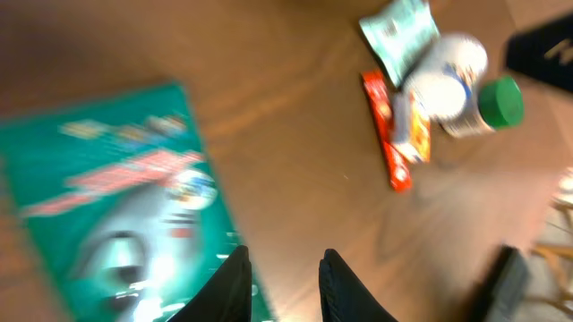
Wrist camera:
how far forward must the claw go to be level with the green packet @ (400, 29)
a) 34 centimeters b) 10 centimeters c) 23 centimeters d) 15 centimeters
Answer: a) 34 centimeters
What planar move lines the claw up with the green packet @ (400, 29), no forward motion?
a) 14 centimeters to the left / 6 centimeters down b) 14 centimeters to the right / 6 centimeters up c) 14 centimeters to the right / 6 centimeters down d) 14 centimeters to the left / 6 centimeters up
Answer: b) 14 centimeters to the right / 6 centimeters up
